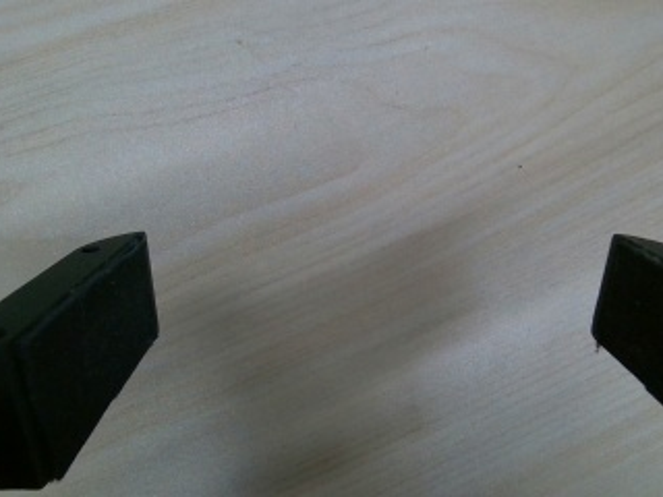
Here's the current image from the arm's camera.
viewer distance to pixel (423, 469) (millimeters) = 123
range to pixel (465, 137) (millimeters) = 128
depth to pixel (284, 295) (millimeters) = 123
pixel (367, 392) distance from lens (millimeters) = 123
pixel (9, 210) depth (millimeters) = 118
